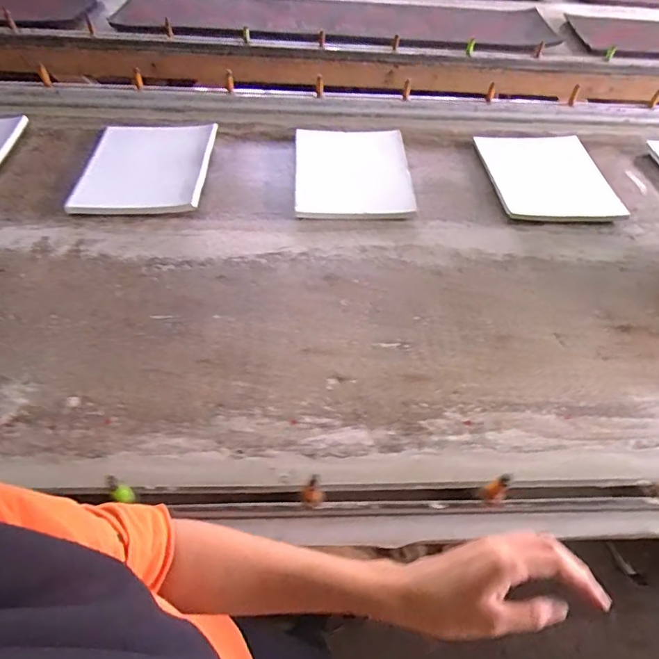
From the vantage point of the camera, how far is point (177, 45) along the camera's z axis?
133.7 cm

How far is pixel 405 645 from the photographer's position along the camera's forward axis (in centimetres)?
117.8

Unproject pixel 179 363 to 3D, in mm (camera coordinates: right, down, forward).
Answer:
(-196, 45, 630)

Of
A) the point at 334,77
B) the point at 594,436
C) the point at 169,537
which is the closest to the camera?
the point at 169,537

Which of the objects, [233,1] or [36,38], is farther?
[233,1]

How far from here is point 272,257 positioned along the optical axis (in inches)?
30.23

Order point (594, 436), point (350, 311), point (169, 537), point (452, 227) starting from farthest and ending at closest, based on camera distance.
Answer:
1. point (452, 227)
2. point (350, 311)
3. point (594, 436)
4. point (169, 537)

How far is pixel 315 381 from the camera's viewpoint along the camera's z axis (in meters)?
0.62

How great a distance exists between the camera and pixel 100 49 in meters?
1.31

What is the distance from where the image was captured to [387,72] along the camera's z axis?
1.42m

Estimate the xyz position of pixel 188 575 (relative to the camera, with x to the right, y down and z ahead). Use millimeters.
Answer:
(-101, 176, 347)

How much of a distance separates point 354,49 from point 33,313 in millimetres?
1158

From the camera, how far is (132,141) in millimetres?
926

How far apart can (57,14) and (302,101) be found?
0.96 m

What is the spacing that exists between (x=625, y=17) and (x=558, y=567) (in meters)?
2.01

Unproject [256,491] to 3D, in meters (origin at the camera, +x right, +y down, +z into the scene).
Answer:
(-0.076, 0.167, 0.500)

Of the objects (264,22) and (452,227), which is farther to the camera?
(264,22)

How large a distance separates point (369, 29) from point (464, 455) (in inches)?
62.28

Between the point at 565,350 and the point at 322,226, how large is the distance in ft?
1.38

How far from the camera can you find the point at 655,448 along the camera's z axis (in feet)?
1.93

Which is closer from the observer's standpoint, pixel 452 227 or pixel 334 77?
pixel 452 227

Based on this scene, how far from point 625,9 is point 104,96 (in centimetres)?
176.7

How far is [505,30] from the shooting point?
167.5 centimetres
